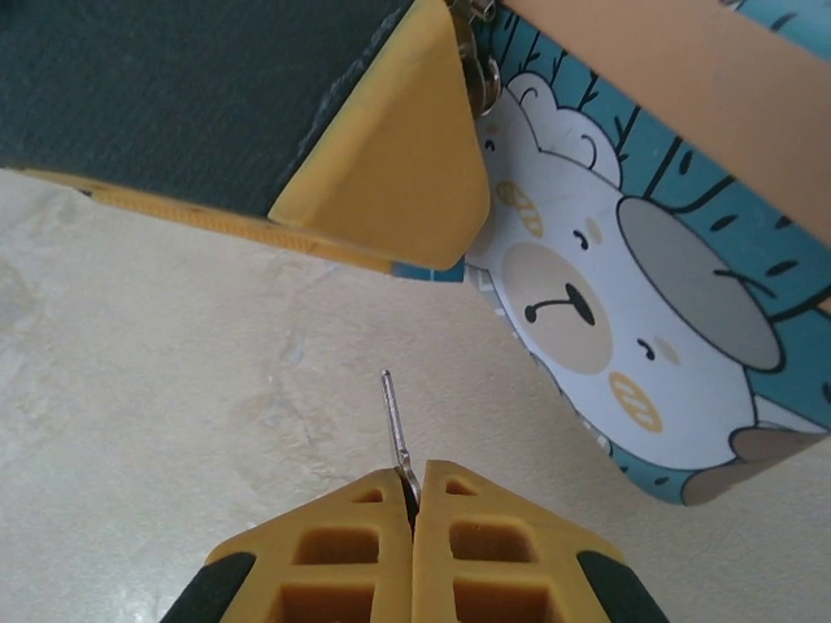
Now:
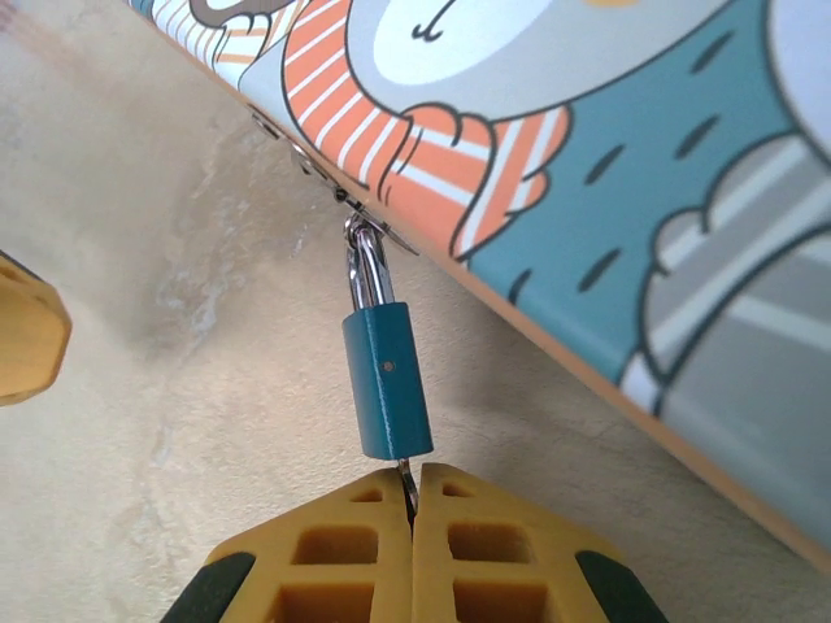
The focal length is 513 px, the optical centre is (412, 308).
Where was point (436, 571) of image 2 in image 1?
on the gripper
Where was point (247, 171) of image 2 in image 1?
hidden
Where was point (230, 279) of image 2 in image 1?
hidden
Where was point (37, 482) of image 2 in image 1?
[124, 361]
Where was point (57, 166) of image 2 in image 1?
hidden
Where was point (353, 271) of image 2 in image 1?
moved
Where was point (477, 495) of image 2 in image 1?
on the gripper
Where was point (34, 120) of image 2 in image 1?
out of view
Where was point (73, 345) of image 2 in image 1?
[161, 242]
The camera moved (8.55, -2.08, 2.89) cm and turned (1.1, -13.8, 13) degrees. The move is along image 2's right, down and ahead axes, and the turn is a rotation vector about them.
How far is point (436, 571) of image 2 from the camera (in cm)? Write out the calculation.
Match in image 1: it moves with the camera, so can't triangulate
Estimated depth ≈ 6.0 cm
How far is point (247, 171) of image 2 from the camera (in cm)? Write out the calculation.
Match in image 1: hidden, so can't triangulate
Estimated depth ≈ 19.2 cm
